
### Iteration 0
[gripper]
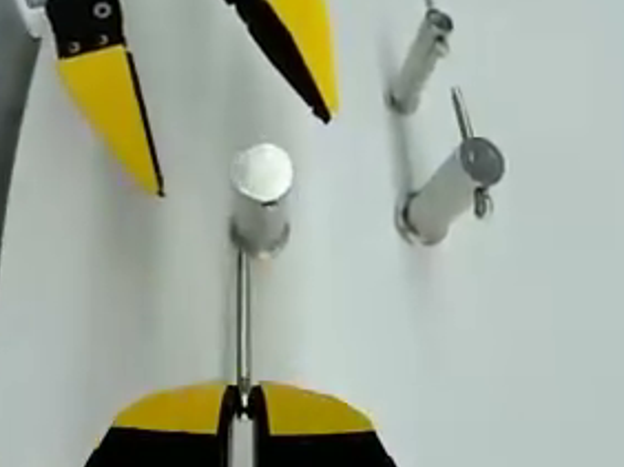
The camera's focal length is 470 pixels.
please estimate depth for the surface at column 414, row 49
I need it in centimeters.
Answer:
The surface at column 414, row 49 sits about 19.3 cm away.

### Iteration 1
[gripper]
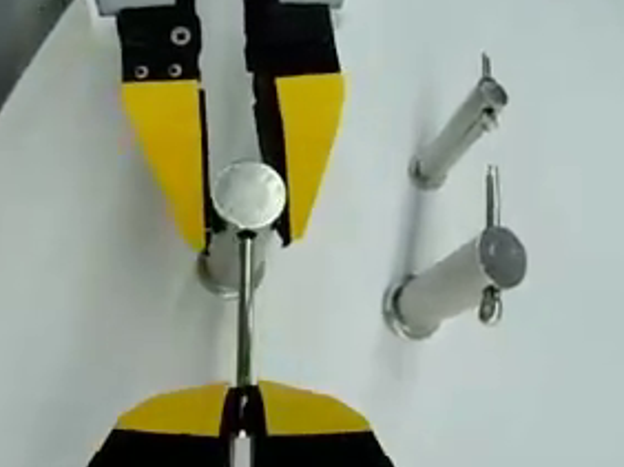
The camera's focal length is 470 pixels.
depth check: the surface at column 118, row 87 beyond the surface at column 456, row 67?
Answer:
no
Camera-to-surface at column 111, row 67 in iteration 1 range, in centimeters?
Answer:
Approximately 19.9 cm.
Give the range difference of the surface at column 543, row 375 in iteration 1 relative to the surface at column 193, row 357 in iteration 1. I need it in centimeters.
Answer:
Depth difference is 3.0 cm.
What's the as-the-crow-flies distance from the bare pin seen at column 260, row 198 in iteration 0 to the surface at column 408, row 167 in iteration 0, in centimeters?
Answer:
Around 10.6 cm, point to point.
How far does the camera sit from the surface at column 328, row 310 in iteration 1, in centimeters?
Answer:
I'd estimate 18.1 cm.
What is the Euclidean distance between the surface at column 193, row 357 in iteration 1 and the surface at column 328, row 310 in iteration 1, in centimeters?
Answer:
Roughly 5.4 cm in a straight line.
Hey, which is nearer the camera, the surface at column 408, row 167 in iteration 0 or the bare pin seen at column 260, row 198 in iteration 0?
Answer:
Closer: the bare pin seen at column 260, row 198 in iteration 0
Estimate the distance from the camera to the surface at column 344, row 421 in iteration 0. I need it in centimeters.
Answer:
It's about 9.5 cm away.
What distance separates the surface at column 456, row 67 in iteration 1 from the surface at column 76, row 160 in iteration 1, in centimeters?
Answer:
I get 20.9 cm.
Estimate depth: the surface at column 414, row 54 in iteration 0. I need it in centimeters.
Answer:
I'd say 19.6 cm.
